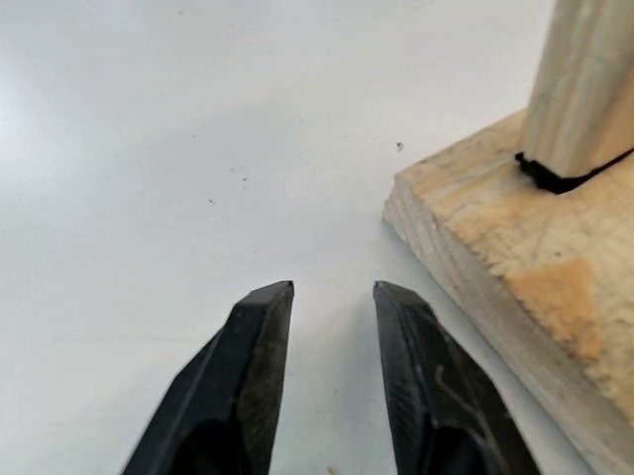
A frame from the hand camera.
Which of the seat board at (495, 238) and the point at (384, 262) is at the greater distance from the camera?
The farther one is the point at (384, 262).

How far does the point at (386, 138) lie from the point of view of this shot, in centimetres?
I'd say 14.7 cm.

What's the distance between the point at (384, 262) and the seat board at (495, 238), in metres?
My estimate is 0.041 m.

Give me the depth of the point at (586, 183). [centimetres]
Looks like 9.0 cm.

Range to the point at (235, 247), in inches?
Somewhere near 4.9 in.

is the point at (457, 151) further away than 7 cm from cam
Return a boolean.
True

